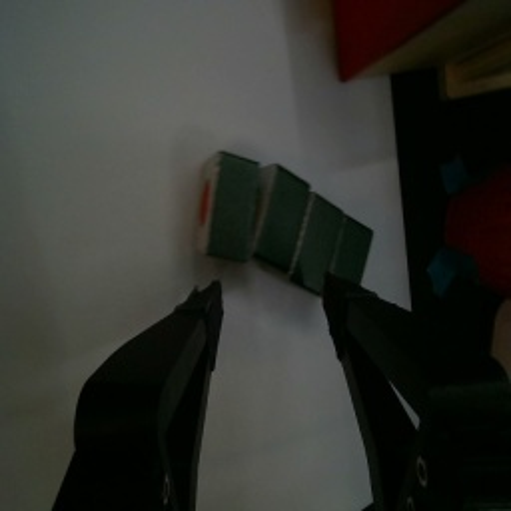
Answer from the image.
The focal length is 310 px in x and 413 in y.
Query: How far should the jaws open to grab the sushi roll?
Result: about 22 mm
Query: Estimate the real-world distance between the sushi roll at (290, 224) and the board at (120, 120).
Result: about 93 mm
